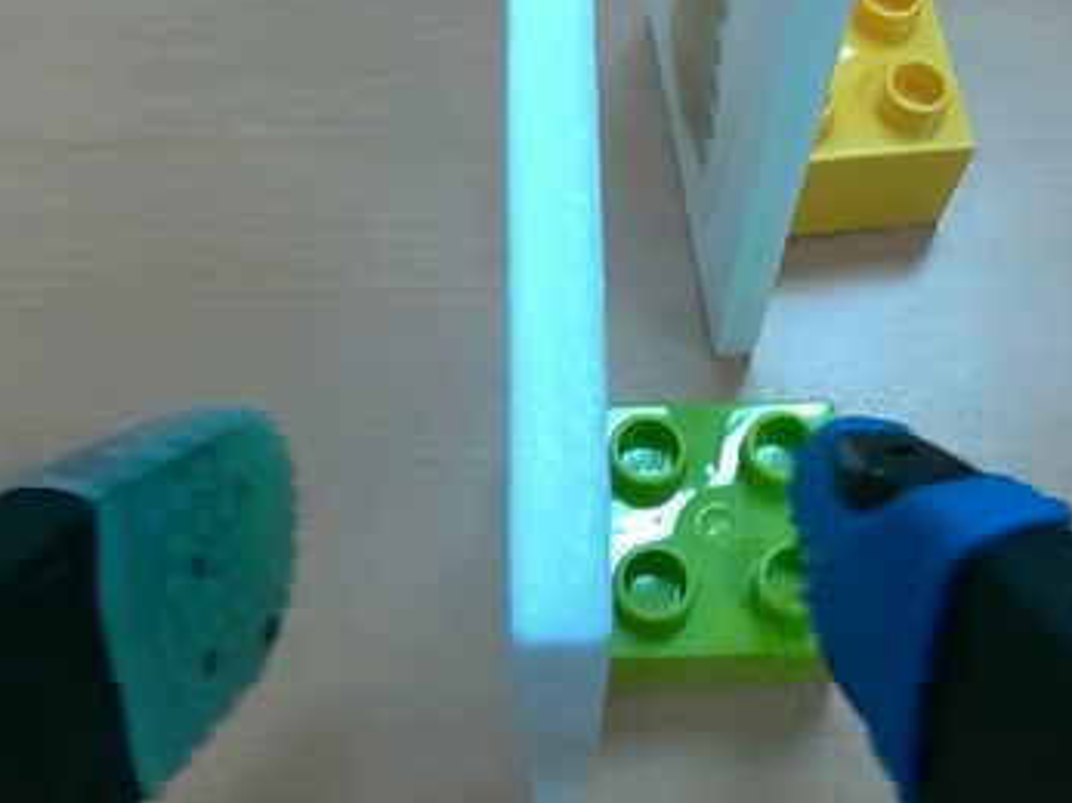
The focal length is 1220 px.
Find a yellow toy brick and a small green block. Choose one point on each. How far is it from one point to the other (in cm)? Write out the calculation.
Yellow toy brick: pixel (894, 140), depth ~ 17.2 cm
Small green block: pixel (702, 535), depth ~ 15.3 cm
Difference in the image plane ~ 6.1 cm
Depth difference = 17.2 - 15.3 = 1.9 cm
Distance = sqrt(difference in the image plane**2 + depth difference**2) = sqrt(6.1**2 + 1.9**2) = 6.4 cm
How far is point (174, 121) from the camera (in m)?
0.20
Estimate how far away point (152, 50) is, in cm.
20.0
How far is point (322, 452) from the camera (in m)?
0.17
